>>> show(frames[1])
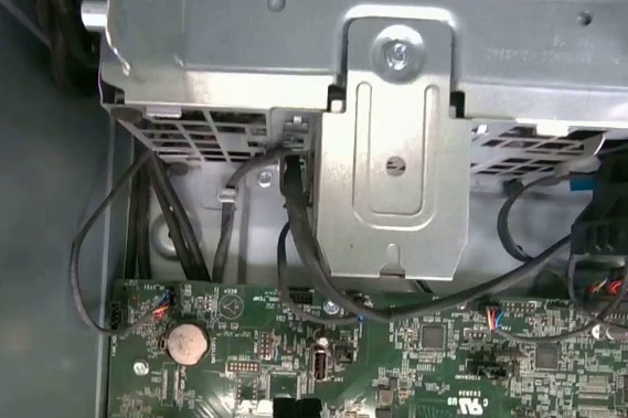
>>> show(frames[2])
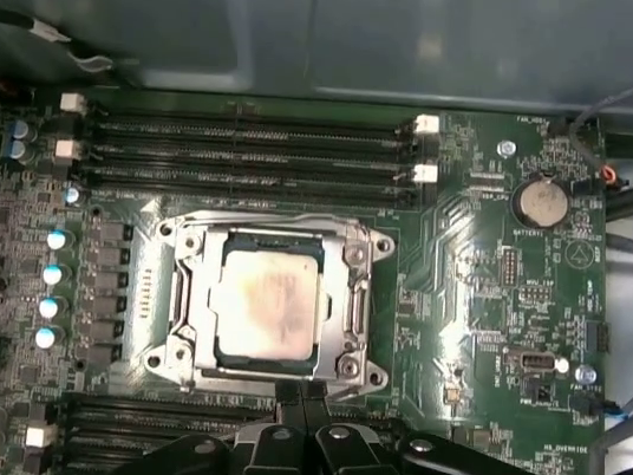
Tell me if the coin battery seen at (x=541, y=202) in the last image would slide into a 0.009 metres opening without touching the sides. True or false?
false
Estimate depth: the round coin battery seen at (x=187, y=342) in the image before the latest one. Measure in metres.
0.214 metres
